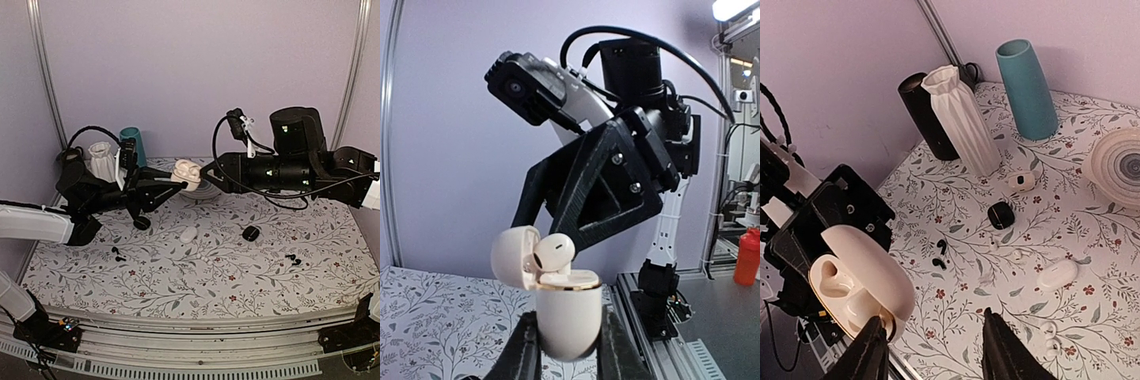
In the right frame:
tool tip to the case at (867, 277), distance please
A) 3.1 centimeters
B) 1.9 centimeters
A)
